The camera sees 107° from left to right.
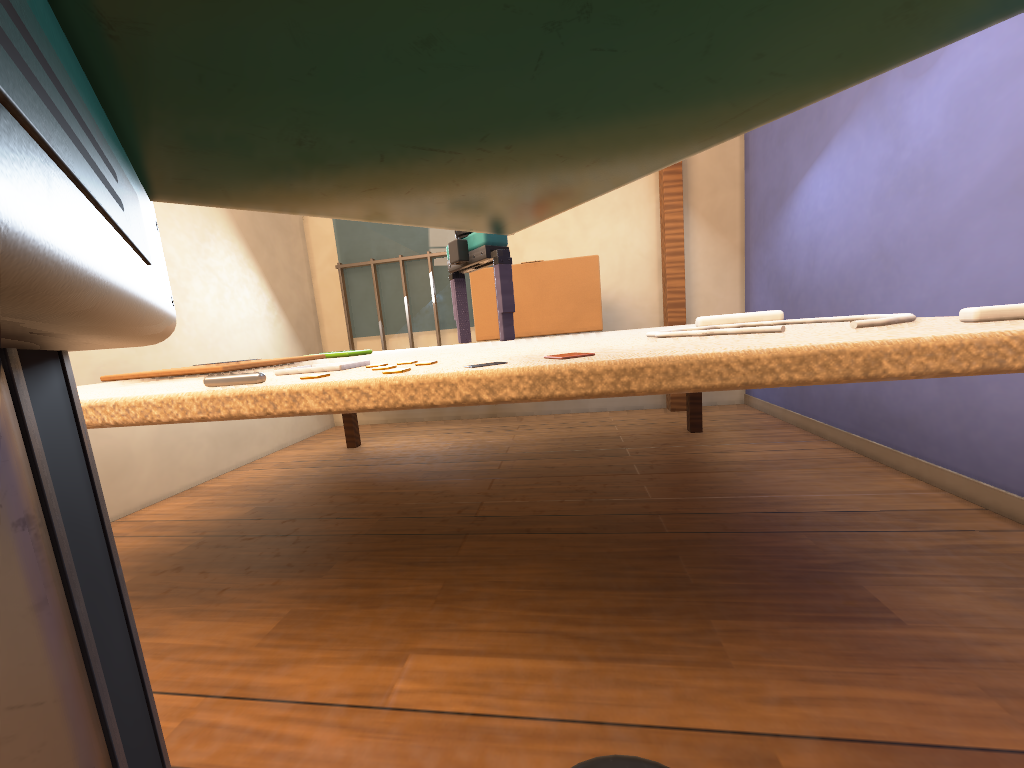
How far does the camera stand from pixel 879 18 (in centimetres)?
10.9

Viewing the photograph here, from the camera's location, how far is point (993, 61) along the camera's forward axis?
124.3 centimetres

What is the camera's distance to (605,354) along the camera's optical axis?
68.4cm

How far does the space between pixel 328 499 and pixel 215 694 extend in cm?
111.8

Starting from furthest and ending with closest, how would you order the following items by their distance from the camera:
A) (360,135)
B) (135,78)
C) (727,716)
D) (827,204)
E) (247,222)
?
(247,222), (827,204), (727,716), (360,135), (135,78)

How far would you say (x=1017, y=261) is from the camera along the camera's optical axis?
1.215 m

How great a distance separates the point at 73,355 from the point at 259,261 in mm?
1423

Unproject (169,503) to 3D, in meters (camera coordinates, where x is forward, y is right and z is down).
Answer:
(2.107, -1.908, 0.666)

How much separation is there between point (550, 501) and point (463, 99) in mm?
1719

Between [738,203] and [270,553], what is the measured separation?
147.43 inches

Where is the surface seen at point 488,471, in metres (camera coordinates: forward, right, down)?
(2.160, -0.134, 0.500)

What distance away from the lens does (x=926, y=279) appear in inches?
59.98

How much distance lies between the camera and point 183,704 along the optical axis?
34.08 inches

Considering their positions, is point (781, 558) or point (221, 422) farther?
point (221, 422)

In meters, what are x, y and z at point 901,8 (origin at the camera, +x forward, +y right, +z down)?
(0.106, 0.109, -0.105)

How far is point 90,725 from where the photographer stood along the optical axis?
13.6 centimetres

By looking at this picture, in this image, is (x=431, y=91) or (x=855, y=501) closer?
(x=431, y=91)

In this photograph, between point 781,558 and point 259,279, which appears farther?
point 259,279

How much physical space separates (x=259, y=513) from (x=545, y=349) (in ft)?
5.716

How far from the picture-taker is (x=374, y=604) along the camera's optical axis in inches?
44.93

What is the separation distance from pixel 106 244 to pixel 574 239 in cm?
337.2

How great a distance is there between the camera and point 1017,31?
1174 millimetres

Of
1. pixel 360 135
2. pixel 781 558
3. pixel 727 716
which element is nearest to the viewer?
pixel 360 135
